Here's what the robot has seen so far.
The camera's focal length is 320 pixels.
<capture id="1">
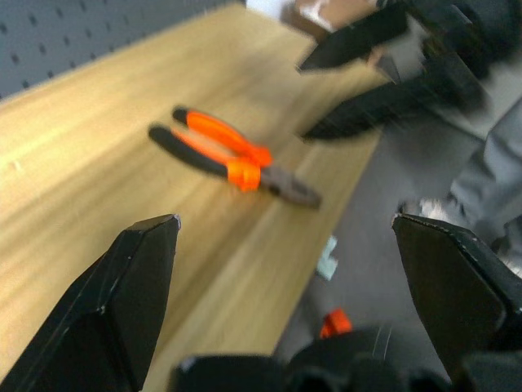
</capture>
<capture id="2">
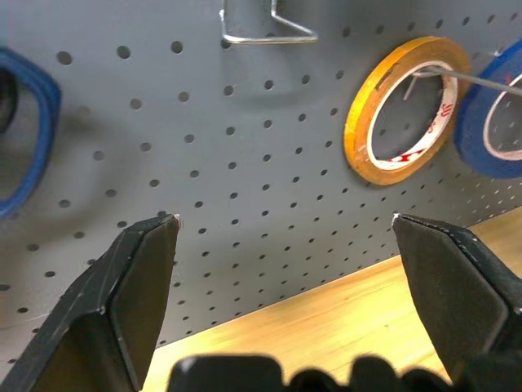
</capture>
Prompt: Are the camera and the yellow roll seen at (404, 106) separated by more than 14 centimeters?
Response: Yes

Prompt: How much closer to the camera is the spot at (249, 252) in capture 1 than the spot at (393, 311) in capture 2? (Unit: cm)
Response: 8.2 centimeters

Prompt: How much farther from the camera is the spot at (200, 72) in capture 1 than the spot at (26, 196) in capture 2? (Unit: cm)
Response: 18.6 centimeters

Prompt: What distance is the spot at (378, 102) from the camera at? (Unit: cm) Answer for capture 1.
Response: 14.7 centimeters

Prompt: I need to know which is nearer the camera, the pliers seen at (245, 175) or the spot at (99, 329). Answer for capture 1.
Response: The spot at (99, 329)

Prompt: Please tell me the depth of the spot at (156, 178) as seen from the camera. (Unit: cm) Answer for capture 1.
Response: 25.0 centimeters

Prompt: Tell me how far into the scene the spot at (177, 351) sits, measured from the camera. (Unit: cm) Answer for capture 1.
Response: 18.5 centimeters

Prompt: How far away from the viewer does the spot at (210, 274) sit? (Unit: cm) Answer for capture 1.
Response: 21.8 centimeters

